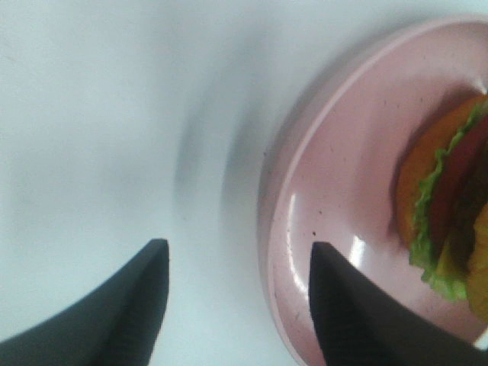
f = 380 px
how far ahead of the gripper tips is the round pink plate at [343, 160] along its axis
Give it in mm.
about 82 mm
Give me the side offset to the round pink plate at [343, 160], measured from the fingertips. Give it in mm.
right by 53 mm
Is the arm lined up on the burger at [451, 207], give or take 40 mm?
no
